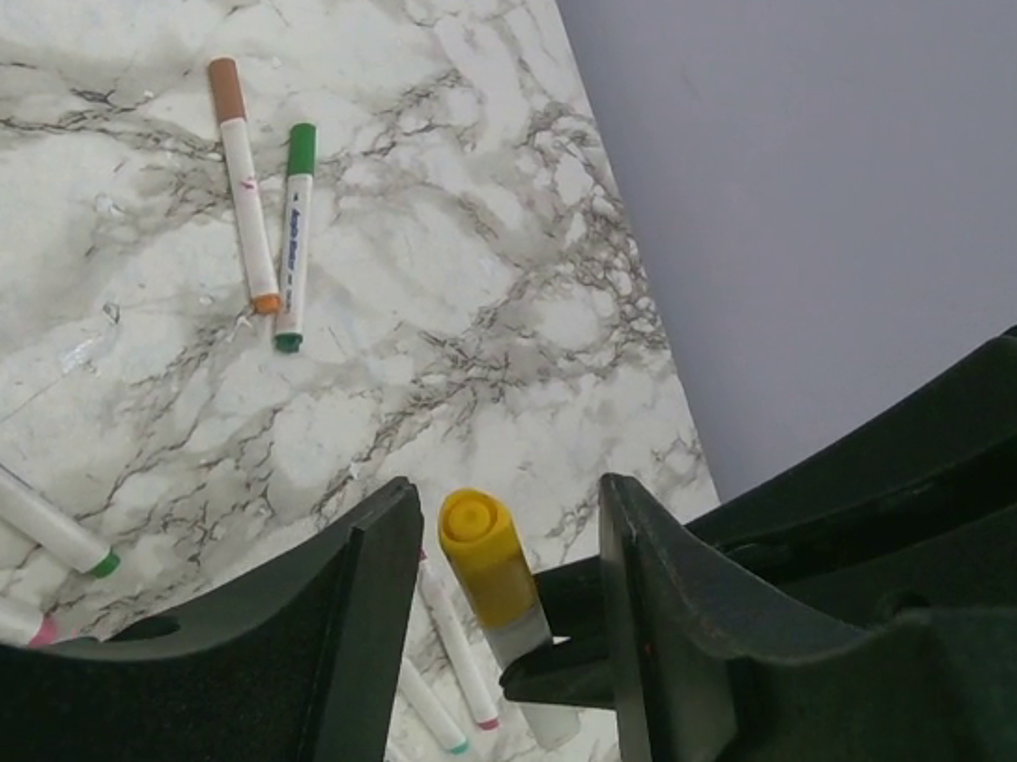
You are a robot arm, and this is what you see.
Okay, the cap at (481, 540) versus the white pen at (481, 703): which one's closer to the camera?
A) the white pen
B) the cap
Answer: B)
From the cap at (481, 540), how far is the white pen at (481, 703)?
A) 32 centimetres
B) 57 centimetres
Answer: A)
